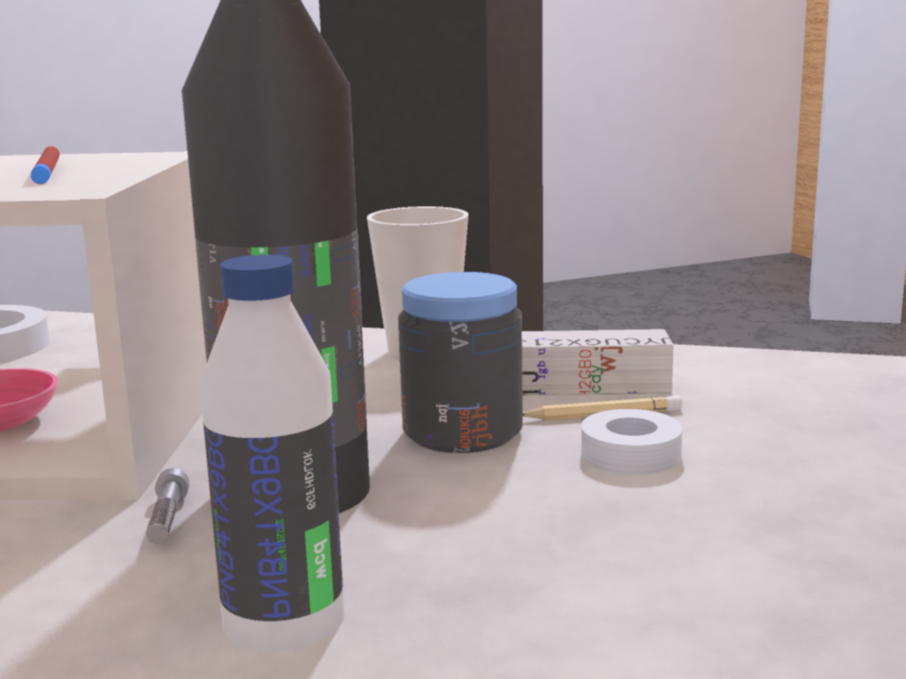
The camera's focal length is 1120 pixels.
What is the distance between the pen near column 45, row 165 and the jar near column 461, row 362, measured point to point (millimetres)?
Close to 275 mm.
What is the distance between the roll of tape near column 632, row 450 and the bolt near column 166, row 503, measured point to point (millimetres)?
Close to 269 mm.
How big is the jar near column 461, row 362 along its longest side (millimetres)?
118 mm end to end.
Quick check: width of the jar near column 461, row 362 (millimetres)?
roughly 77 mm
